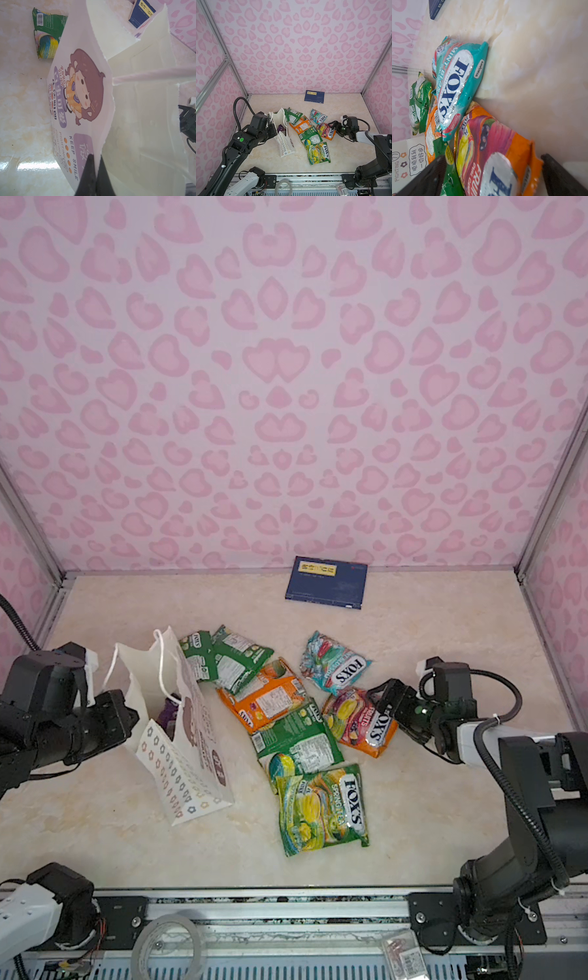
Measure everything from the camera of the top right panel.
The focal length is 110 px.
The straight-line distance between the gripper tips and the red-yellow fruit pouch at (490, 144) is 1.3 centimeters.
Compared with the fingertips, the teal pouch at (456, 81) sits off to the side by 4.6 centimeters to the left.
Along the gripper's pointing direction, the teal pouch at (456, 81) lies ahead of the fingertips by 7.4 centimeters.
